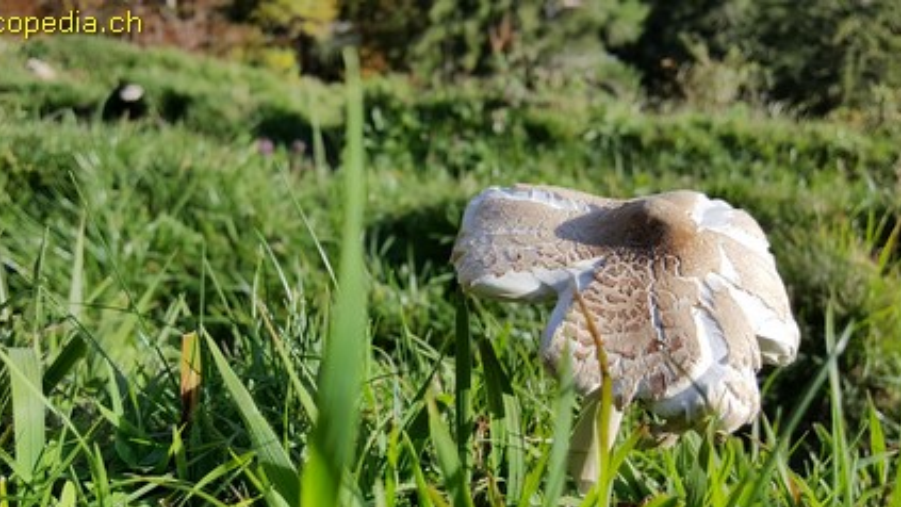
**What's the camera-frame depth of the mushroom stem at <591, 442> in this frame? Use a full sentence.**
Looking through the camera, the mushroom stem at <591, 442> is about 51.6 centimetres away.

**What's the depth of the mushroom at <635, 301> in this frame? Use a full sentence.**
Looking through the camera, the mushroom at <635, 301> is about 48.6 centimetres away.

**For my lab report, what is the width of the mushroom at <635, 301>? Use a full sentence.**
Side to side, the width of the mushroom at <635, 301> is about 10.7 centimetres.

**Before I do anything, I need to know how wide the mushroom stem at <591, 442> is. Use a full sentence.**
A grasp on the mushroom stem at <591, 442> requires a jaw opening of about 1.3 centimetres.

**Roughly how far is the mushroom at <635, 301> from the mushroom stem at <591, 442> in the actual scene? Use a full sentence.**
The straight-line distance between the mushroom at <635, 301> and the mushroom stem at <591, 442> is 5.4 centimetres.

